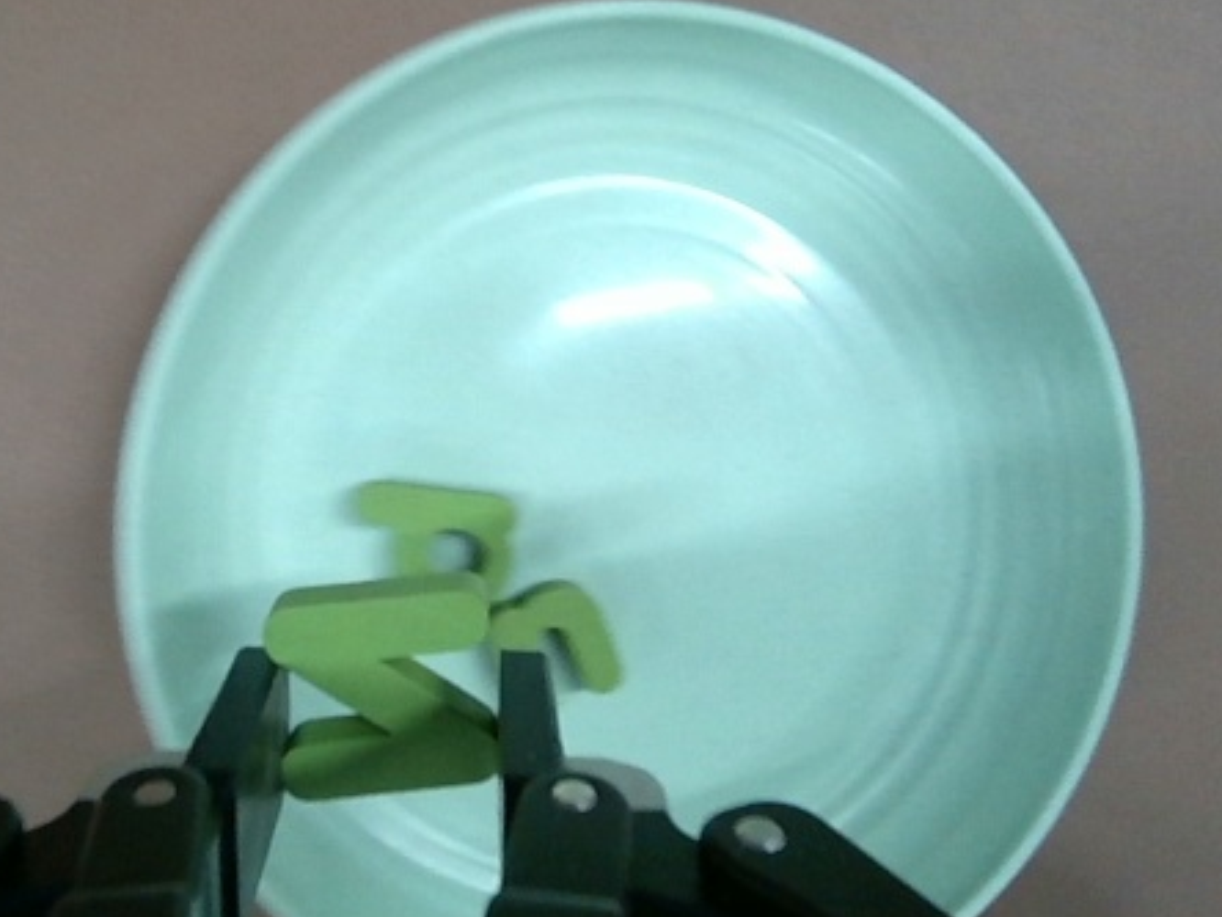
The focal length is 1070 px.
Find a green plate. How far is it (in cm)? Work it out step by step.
Position in the image: (653, 271)
Opposite edges: (167, 313), (1137, 528)
Apparent span = sqrt((1137 - 167)**2 + (528 - 313)**2) = 994 px
Real span ~ 19.2 cm
Depth = focal length * real span / apparent span = 1070 * 19.2 / 994 = 20.7 cm
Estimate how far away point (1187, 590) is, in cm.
24.3
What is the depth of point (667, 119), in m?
0.219
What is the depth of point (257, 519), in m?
0.207
